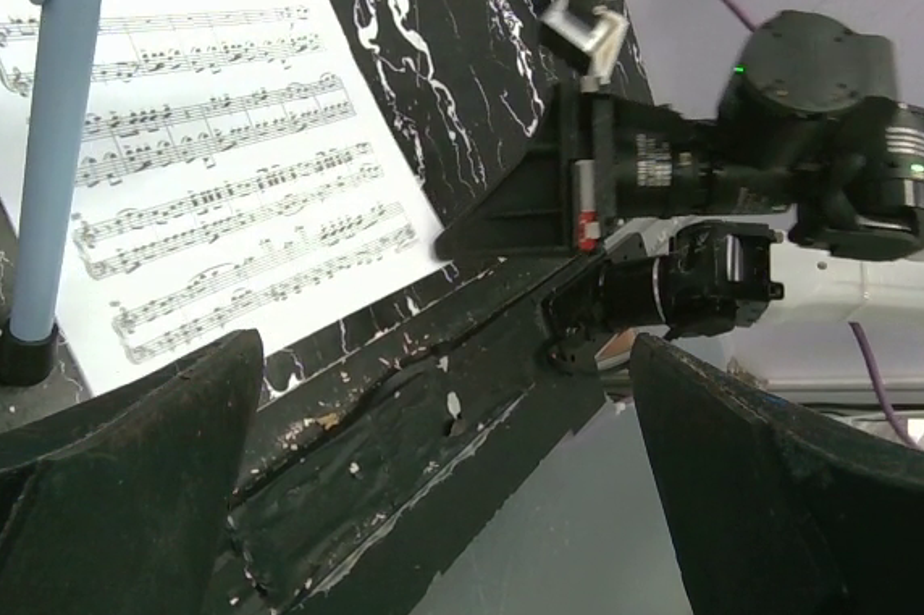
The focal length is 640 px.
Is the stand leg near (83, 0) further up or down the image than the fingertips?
In the image, the stand leg near (83, 0) appears further up.

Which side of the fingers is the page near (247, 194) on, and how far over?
10.6 cm left to line up with the page near (247, 194).

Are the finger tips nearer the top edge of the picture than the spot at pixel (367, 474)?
Yes.

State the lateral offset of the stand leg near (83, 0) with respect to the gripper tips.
I'd say 9.1 cm left.

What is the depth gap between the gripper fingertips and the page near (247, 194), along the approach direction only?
16.1 cm from the fingertips.

